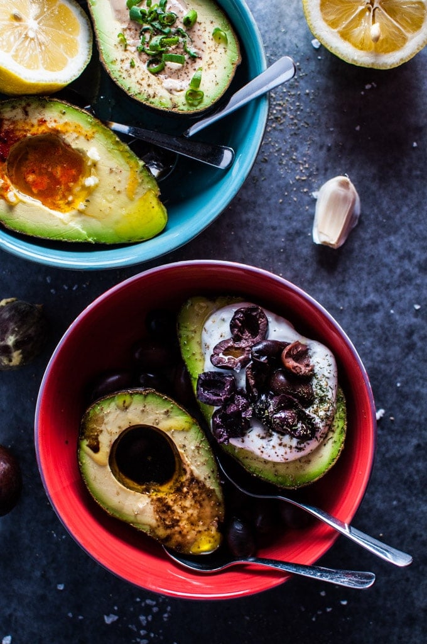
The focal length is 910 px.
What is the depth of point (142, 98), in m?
0.431
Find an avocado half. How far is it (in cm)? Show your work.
Location: (247, 457)
Edge pixels: (179, 313), (318, 478)
Apparent size = sqrt((318 - 179)^2 + (478 - 313)^2) = 216 px
Real size: about 10.0 cm
Distance from the camera = focal length * real size / apparent size = 910 * 10.0 / 216 = 42.1 cm
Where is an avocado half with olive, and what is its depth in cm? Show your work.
Location: (264, 389)
Edge pixels: (195, 297), (324, 473)
Apparent size = sqrt((324 - 195)^2 + (473 - 297)^2) = 218 px
Real size: about 10.0 cm
Distance from the camera = focal length * real size / apparent size = 910 * 10.0 / 218 = 41.7 cm
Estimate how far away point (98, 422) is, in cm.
42.3
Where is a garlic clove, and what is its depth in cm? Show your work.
Location: (336, 212)
Edge pixels: (327, 245), (344, 177)
Apparent size = sqrt((344 - 327)^2 + (245 - 177)^2) = 70 px
Real size: about 3.6 cm
Distance from the camera = focal length * real size / apparent size = 910 * 3.6 / 70 = 46.8 cm
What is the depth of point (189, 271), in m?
0.430
